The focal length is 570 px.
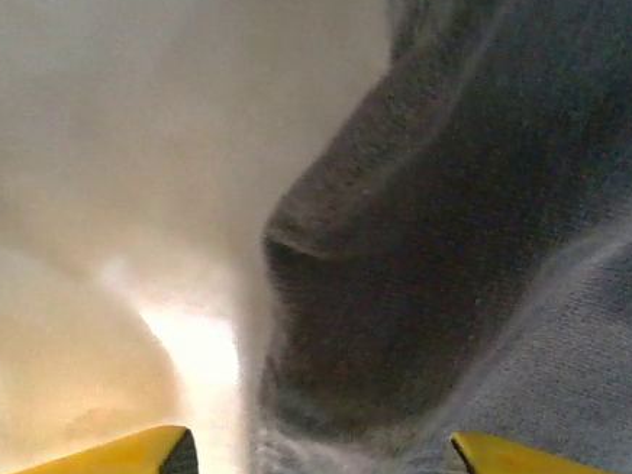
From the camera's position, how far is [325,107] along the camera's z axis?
87mm

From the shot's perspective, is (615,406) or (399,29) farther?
(615,406)

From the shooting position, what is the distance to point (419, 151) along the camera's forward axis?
0.09 meters

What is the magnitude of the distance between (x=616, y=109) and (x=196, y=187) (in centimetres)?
6.5

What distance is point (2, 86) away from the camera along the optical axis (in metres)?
0.07

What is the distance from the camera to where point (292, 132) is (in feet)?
0.28

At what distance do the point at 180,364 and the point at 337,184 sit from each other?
4.1cm

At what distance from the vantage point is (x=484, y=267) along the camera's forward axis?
0.303ft

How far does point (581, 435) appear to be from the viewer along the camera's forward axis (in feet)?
0.38

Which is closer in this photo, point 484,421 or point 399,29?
point 399,29

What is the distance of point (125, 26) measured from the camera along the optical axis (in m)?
0.07

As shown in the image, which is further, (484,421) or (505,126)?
(484,421)

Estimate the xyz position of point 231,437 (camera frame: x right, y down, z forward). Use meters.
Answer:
(-0.016, 0.038, 0.107)

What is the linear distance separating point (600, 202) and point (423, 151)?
0.097ft

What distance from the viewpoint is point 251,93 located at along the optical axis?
8.2cm

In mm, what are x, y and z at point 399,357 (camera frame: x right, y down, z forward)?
(14, 20, 97)

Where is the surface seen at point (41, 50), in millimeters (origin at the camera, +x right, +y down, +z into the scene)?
(-34, -23, 71)

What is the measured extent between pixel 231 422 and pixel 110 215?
0.153 feet

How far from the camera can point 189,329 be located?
94mm

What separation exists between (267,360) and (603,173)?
0.205 feet

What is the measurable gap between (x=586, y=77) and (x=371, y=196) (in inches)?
1.45
